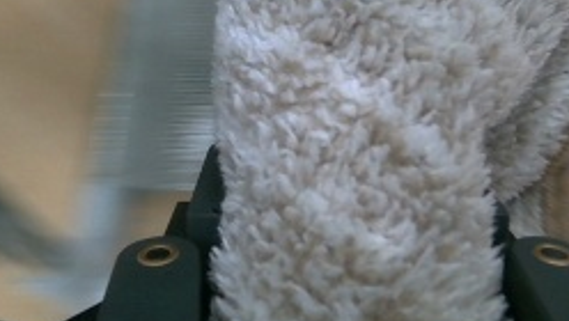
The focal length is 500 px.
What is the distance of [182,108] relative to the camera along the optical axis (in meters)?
0.154

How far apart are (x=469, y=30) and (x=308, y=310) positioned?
48 mm

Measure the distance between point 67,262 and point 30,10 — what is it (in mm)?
110

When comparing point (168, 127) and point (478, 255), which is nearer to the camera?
point (478, 255)

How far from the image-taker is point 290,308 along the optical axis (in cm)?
6.7

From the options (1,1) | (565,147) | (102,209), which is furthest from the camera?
(1,1)

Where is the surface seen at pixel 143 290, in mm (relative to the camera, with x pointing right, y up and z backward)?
(-18, -17, -65)

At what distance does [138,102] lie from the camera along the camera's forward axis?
0.158m

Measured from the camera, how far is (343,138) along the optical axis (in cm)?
7.2

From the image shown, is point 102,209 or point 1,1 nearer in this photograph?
point 102,209

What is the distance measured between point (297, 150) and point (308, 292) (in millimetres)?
20

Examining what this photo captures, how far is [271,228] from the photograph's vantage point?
0.231ft

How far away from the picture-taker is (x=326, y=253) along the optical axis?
67 mm

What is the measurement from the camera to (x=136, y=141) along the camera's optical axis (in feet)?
0.490

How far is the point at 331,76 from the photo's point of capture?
7.5 centimetres

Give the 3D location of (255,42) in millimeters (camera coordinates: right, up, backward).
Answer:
(-5, 19, -80)

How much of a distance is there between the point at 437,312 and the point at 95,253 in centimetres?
9.5
